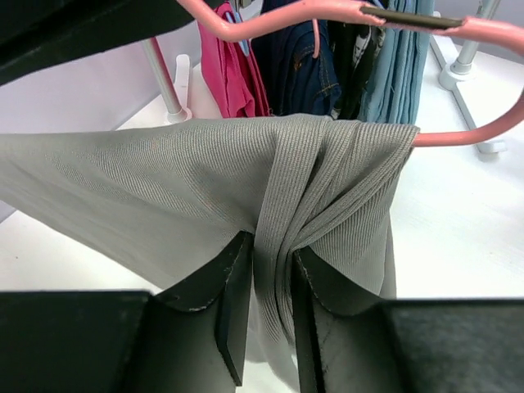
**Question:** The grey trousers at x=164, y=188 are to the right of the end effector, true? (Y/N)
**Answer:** N

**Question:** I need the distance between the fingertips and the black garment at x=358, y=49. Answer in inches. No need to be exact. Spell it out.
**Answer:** thirteen inches

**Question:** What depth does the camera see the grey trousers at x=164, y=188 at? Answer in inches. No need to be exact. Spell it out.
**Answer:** five inches

